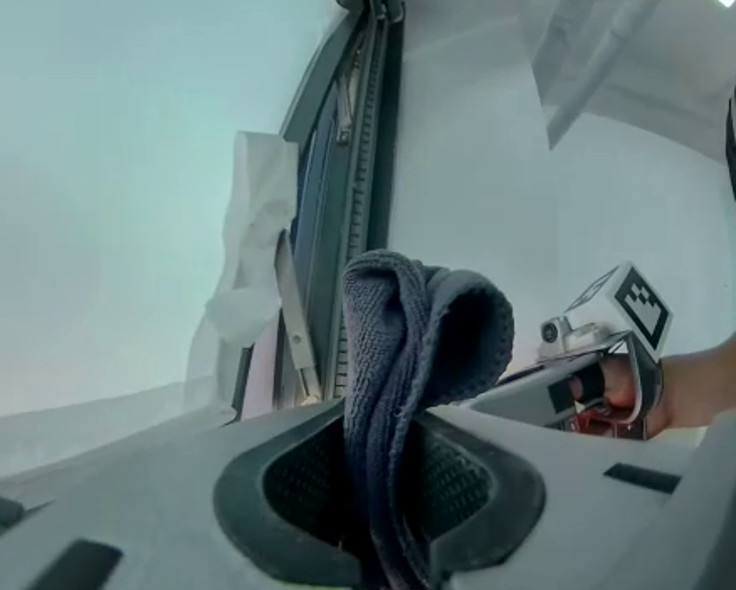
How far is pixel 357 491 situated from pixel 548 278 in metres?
0.363

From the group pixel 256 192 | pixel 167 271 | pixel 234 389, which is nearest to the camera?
pixel 167 271

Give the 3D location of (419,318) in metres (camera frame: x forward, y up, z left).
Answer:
(0.076, -0.007, -0.015)

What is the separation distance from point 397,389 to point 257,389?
36.9 centimetres

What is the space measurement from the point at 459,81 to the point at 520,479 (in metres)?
0.530

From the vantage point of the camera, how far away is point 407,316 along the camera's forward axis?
0.076 meters

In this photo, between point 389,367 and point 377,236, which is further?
point 377,236

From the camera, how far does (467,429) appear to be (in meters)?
0.073

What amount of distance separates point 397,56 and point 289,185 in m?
0.342

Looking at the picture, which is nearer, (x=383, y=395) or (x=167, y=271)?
(x=383, y=395)

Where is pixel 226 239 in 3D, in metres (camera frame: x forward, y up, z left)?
(0.270, 0.063, 0.166)

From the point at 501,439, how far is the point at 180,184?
1.002 feet

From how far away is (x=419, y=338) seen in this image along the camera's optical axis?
76mm

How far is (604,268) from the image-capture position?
38.4 cm

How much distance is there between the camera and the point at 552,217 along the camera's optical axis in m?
0.318

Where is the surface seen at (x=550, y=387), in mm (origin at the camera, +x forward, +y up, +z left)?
(130, -57, -109)

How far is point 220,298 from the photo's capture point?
27.3cm

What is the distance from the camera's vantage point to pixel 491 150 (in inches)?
13.31

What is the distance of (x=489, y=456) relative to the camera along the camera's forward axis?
0.058 metres

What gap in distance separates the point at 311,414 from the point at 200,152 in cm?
27.8

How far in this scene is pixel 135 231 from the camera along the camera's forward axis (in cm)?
17.3

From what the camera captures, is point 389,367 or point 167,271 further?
point 167,271

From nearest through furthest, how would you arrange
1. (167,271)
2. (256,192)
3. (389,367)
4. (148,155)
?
(389,367)
(148,155)
(167,271)
(256,192)
